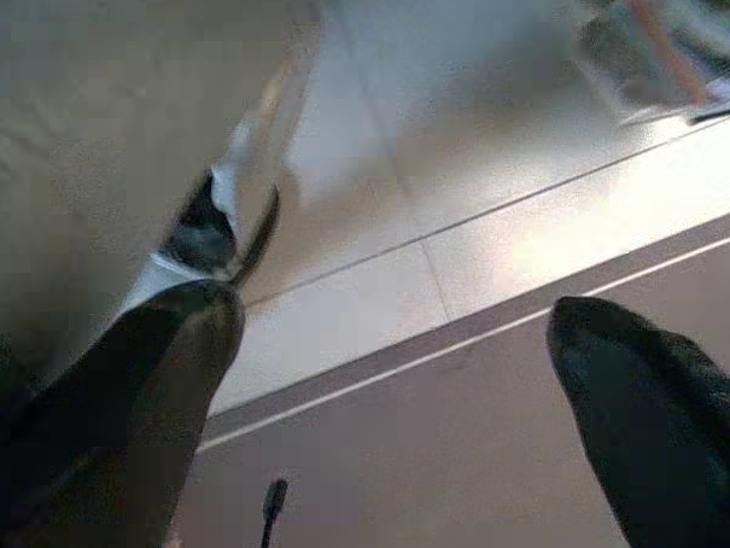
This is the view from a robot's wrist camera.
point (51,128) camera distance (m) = 0.07
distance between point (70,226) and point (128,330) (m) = 0.02
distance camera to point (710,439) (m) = 0.06
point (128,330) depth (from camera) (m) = 0.07
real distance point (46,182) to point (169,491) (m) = 0.05
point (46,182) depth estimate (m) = 0.07
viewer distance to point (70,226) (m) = 0.07
